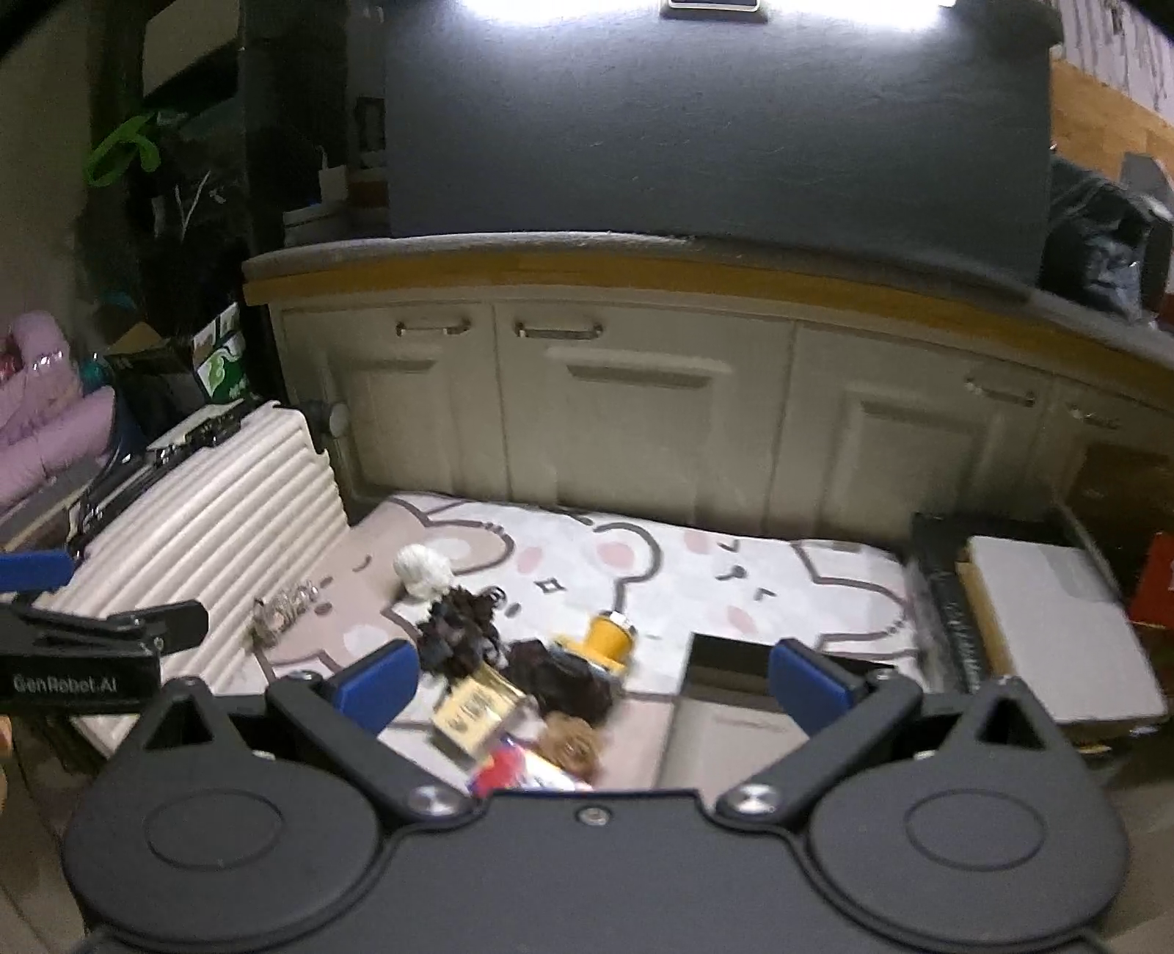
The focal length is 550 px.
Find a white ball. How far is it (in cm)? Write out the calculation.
Location: (423, 573)
Edge pixels: (400, 585), (447, 557)
Size in the image = √((447 - 400)² + (585 - 557)²) = 55 px
Physical size ≈ 6.1 cm
Distance from the camera = focal length × physical size / size in the image = 550 × 6.1 / 55 = 61.0 cm
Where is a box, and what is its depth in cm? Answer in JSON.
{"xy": [727, 705], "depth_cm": 47.0}
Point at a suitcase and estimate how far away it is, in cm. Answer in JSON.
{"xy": [213, 507], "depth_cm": 47.4}
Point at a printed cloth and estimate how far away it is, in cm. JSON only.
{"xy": [661, 566], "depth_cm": 62.8}
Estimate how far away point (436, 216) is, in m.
0.519
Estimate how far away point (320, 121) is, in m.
0.613
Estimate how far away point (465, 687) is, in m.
0.450
